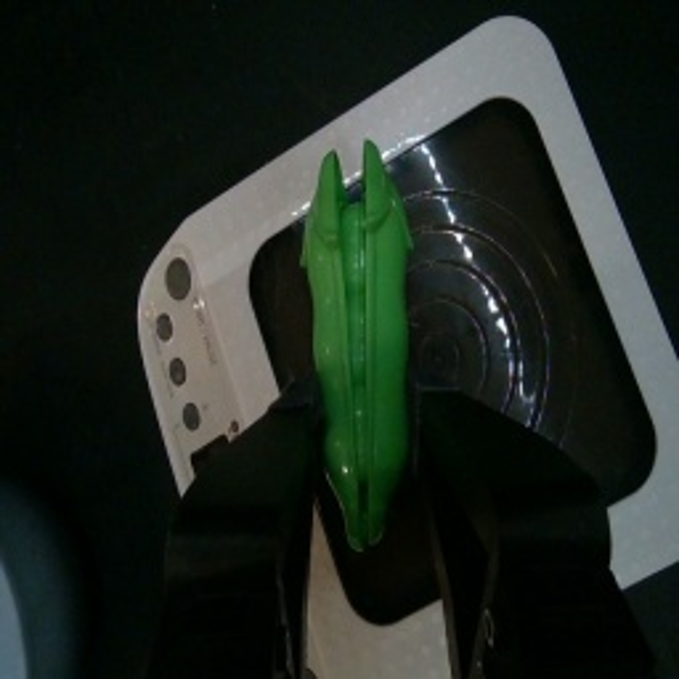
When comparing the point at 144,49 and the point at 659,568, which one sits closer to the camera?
the point at 659,568

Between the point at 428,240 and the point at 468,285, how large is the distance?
0.065 ft

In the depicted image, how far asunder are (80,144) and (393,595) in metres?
0.204

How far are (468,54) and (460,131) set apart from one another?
22mm

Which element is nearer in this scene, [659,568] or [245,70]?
[659,568]

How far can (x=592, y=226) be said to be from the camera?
15.0cm

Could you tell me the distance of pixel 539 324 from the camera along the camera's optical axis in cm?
15.3

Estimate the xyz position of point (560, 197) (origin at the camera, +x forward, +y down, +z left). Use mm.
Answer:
(154, -39, -82)

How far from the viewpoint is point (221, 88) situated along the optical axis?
184 mm

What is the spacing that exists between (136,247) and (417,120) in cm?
12.9

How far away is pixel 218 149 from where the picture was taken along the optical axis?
7.21 inches

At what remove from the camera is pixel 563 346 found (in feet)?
0.498

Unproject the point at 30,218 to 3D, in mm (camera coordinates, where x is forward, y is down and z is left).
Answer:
(197, -43, 149)

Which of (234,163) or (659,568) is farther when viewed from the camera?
(234,163)

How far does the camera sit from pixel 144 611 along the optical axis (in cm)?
17.9

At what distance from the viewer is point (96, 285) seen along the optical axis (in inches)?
7.48

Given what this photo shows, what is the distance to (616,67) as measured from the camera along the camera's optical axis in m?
0.159

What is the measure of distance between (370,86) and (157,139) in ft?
0.319

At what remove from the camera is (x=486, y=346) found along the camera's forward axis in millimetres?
155

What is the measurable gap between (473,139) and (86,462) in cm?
19.6

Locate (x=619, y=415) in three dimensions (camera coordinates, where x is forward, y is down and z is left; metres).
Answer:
(0.148, 0.021, -0.099)
